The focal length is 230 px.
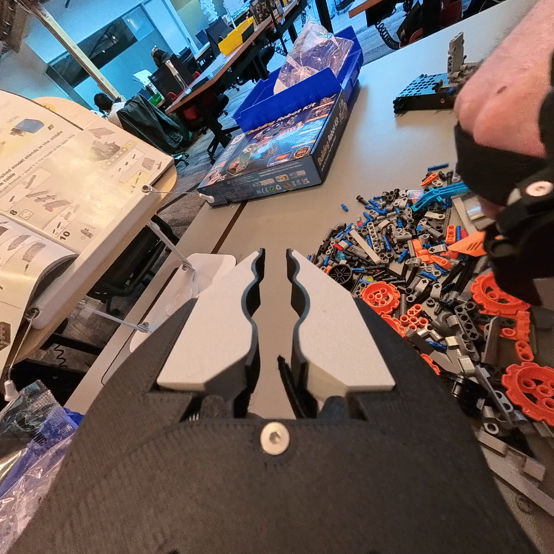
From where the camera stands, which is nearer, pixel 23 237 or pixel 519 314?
pixel 519 314

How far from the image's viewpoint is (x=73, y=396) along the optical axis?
442 mm

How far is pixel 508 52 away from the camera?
0.11 metres

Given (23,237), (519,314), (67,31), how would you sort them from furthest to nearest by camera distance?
(67,31) → (23,237) → (519,314)

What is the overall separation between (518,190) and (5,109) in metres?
0.56

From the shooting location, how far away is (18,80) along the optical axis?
474.3 cm

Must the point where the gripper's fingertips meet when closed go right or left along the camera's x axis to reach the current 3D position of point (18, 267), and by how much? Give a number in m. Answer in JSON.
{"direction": "left", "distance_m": 0.266}

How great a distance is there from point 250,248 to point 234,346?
364 millimetres

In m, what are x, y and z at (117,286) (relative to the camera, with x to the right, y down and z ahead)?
(-0.824, 0.047, 1.197)

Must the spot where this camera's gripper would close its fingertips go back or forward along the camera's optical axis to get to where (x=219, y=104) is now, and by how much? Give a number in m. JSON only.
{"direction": "forward", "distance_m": 2.409}

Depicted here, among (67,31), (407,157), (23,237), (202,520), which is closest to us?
(202,520)

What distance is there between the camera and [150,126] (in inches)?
124.52

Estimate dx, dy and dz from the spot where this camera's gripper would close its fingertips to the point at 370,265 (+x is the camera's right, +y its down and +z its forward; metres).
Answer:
(0.116, 0.001, 0.136)

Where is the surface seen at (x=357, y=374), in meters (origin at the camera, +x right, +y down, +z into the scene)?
(0.023, 0.028, 0.066)

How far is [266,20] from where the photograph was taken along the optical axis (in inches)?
90.39

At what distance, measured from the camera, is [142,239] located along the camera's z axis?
50.60 inches

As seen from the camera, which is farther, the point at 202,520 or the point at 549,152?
the point at 549,152

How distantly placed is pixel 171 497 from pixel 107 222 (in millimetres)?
339

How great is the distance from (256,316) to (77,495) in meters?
0.29

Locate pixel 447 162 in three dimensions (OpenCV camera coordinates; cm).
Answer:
(23.1, -15.5, 31.5)

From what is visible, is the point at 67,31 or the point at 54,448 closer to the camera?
the point at 54,448

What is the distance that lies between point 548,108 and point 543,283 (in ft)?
0.31

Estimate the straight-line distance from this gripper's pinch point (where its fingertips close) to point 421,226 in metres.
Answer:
0.22

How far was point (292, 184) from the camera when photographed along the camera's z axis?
1.487 ft

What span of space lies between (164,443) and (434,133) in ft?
1.61

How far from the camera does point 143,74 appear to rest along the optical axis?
4191 mm

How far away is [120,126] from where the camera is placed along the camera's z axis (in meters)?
3.17
